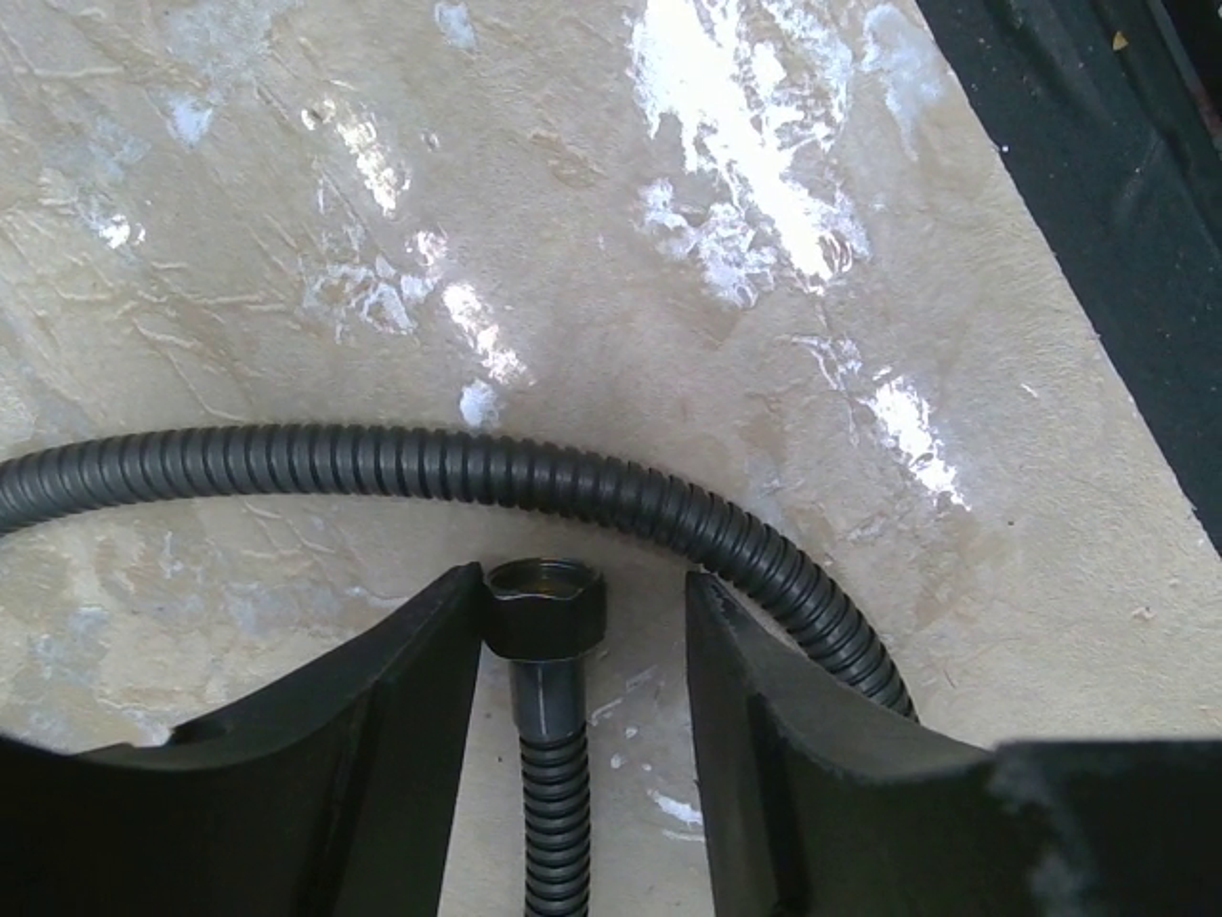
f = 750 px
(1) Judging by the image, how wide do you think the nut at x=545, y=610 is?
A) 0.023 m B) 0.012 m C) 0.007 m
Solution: A
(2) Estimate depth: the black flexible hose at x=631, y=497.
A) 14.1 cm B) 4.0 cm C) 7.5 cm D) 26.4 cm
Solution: A
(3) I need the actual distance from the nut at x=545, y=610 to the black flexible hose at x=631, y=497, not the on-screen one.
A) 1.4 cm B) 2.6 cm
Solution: B
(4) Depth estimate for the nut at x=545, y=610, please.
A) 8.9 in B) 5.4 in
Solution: B
